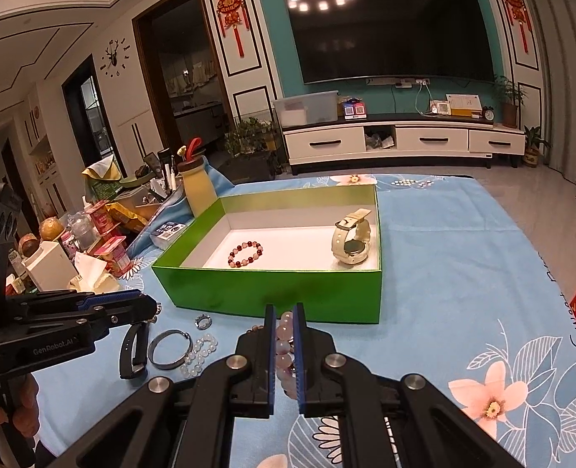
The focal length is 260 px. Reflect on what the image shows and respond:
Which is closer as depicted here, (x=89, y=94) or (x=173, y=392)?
(x=173, y=392)

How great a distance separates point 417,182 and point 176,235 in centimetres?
52.3

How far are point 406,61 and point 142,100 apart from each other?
2598 millimetres

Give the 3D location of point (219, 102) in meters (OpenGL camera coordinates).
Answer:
(-1.074, 2.099, -3.624)

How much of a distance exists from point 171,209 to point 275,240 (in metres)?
0.28

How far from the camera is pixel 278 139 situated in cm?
203.6

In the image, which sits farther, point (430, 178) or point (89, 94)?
point (89, 94)

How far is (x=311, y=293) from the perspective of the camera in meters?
0.24

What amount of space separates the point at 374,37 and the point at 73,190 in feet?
13.38

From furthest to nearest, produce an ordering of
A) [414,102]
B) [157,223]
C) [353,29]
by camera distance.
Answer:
[414,102] → [353,29] → [157,223]

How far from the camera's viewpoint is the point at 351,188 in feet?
1.26

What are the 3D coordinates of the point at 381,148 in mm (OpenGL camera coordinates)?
(696, 644, -1771)

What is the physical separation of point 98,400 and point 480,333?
1.451 ft

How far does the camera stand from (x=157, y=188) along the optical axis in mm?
593

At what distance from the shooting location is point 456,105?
1586 mm

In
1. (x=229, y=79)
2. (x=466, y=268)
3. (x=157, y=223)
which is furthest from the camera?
(x=229, y=79)

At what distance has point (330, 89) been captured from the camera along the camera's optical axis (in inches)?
73.37

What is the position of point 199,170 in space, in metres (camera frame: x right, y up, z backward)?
(-0.196, 0.143, -0.540)

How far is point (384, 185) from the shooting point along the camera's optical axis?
528 mm

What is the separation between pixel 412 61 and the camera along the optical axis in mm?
1509

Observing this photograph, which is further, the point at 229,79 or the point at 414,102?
the point at 229,79

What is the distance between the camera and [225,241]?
459mm

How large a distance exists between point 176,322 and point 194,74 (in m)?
4.40
